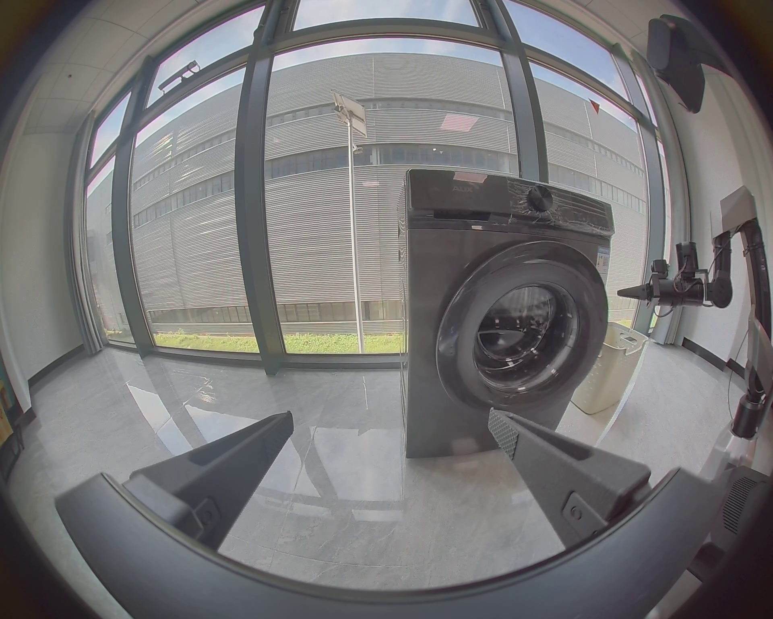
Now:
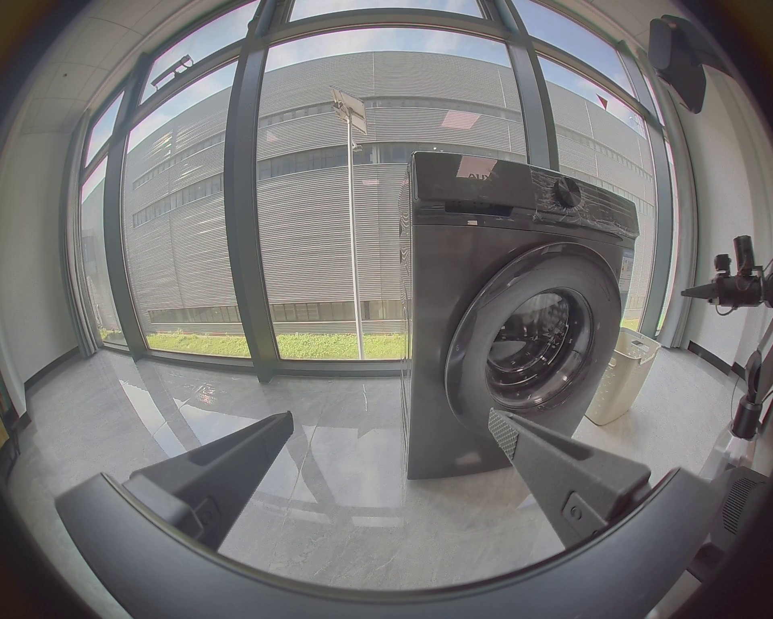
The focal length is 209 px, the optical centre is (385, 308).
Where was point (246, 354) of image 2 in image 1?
[253, 350]
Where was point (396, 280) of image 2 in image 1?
[395, 280]
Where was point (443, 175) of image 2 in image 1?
[433, 187]
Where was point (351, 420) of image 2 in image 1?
[354, 408]
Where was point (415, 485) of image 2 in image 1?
[413, 463]
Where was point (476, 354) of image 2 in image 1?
[466, 343]
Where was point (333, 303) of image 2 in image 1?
[334, 303]
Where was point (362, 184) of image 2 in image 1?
[363, 185]
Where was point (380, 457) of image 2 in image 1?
[381, 440]
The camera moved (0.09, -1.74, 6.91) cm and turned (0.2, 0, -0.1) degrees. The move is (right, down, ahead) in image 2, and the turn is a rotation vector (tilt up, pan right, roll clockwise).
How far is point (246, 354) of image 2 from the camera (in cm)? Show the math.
Same point in image 1: (253, 350)
Lens distortion: too large to triangulate
Depth ≈ 115.3 cm
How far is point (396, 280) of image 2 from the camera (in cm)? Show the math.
Same point in image 1: (395, 280)
Lens distortion: small
With the camera's turn undone = (395, 280) rotated by (-0.2, 0, 0.1) degrees = (395, 281)
Disparity in x = 395 - 396 = -1 px, too small to triangulate
Depth ≈ 100.4 cm
